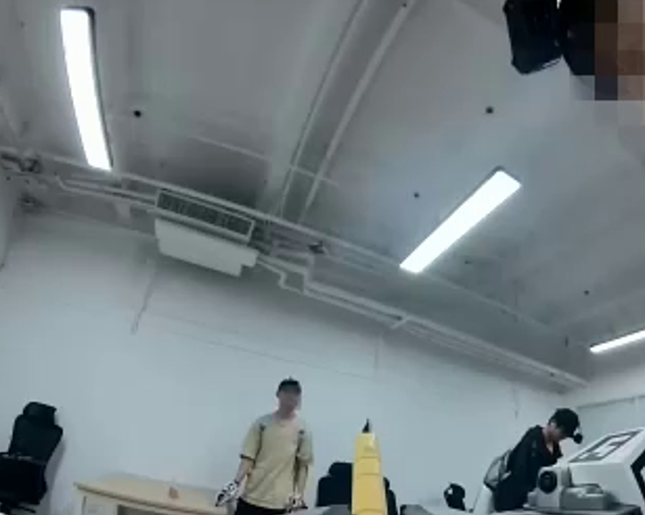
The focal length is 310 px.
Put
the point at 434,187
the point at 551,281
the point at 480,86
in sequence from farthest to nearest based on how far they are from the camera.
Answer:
the point at 551,281, the point at 434,187, the point at 480,86

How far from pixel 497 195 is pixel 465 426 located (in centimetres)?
286.2

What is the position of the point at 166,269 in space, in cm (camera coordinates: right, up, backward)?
(-154.5, -6.0, -309.6)

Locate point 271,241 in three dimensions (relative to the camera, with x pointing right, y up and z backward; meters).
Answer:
(-0.470, 0.149, -2.993)

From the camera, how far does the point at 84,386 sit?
2315mm

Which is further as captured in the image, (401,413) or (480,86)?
(401,413)

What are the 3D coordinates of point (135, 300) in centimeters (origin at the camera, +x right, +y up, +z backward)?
(-177.8, -32.3, -284.4)

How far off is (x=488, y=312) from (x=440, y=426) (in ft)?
5.763

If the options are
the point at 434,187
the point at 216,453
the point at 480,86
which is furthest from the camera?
the point at 434,187

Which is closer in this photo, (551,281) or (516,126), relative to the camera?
(516,126)

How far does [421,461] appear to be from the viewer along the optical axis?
278.1 cm

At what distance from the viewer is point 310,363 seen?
3043 millimetres

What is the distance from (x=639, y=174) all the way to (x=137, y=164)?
4420 millimetres

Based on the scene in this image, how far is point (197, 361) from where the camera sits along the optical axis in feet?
8.978

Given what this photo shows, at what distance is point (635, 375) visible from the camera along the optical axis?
300.8cm

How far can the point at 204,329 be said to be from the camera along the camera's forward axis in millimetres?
2907

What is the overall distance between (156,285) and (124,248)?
1.760 feet

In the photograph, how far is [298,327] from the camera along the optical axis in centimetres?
320.2

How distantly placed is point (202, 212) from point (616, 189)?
356.0cm

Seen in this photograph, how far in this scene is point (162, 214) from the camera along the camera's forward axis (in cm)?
259.3

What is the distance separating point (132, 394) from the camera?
2413mm

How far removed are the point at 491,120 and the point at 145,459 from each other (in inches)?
150.43

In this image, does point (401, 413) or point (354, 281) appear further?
point (354, 281)
